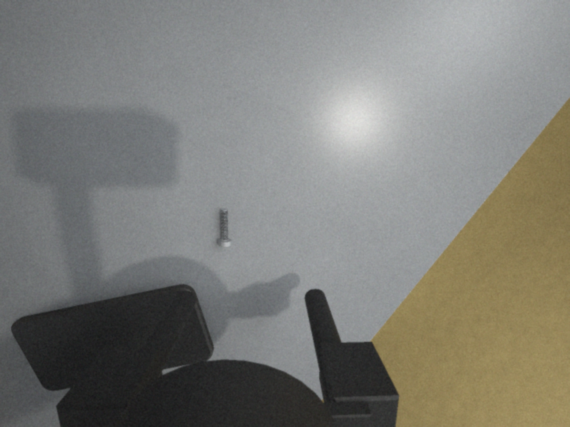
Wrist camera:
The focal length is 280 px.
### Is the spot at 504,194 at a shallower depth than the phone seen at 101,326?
no

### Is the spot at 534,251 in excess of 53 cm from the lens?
yes

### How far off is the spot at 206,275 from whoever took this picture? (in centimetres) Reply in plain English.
The spot at 206,275 has a depth from the camera of 22.2 cm.

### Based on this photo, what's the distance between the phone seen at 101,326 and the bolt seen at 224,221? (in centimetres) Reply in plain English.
The actual distance between the phone seen at 101,326 and the bolt seen at 224,221 is close to 13.1 cm.

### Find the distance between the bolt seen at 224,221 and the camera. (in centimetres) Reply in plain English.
Seen from the camera, the bolt seen at 224,221 lies at a depth of 20.4 cm.

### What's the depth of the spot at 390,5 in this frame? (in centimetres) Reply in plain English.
From the lens, the spot at 390,5 is about 17.6 cm away.

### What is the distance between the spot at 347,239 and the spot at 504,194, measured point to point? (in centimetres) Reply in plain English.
In the real scene, the spot at 347,239 and the spot at 504,194 are separated by 133.0 cm, point to point.

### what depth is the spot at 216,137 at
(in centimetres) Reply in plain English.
The distance from the camera to the spot at 216,137 is 19.4 cm.

